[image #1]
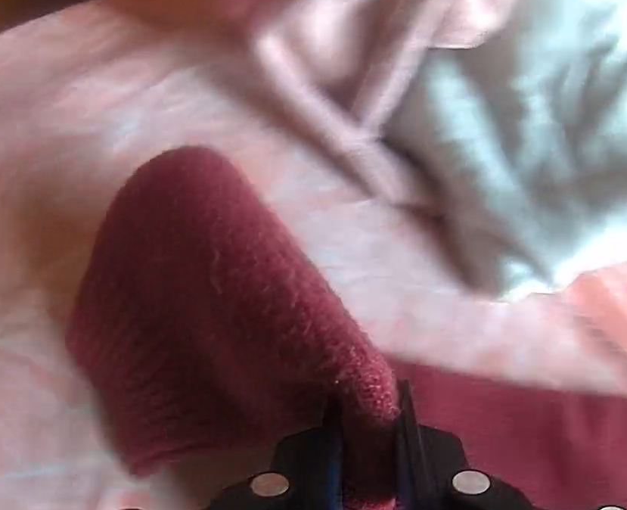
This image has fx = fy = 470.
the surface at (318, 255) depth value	272 millimetres
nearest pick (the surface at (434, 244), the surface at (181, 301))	The surface at (181, 301)
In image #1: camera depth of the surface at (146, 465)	175 millimetres
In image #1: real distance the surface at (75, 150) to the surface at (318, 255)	182 millimetres
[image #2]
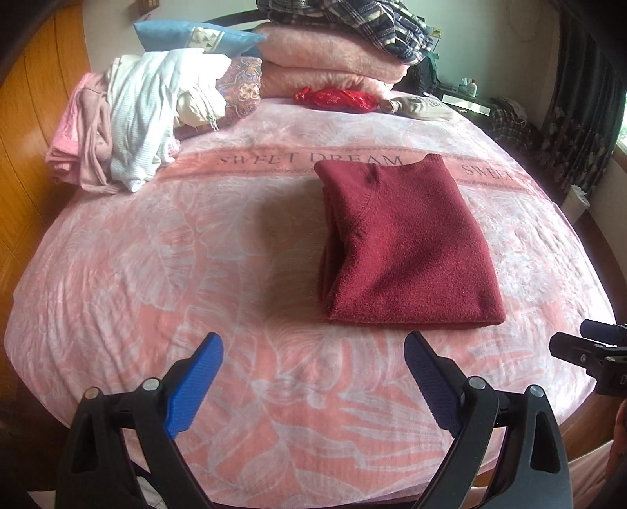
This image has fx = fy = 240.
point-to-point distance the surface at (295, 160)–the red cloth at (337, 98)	426 millimetres
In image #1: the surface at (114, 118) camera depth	310 millimetres
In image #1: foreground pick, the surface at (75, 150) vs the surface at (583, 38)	The surface at (583, 38)
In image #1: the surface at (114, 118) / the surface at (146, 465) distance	242 millimetres
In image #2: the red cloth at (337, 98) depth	676 millimetres
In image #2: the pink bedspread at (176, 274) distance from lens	311 millimetres
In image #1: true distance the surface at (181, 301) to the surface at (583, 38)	283 millimetres
